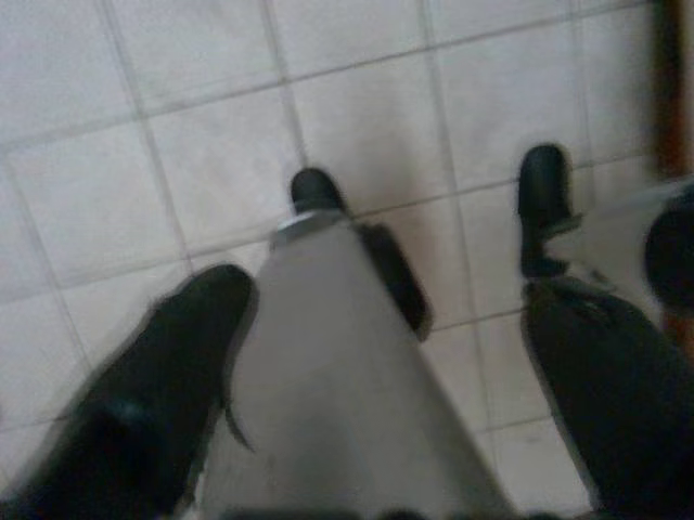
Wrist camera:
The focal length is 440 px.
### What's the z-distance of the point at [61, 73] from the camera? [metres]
0.540 m

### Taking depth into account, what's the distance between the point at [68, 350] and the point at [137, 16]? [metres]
0.462 m

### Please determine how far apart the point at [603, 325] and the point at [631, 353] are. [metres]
0.007 m

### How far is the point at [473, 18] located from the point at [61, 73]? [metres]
0.516 m

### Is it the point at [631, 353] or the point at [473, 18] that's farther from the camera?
the point at [473, 18]

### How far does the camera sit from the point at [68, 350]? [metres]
0.631 m

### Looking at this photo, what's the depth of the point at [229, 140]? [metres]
0.569 m

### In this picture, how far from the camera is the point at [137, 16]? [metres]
0.528 m

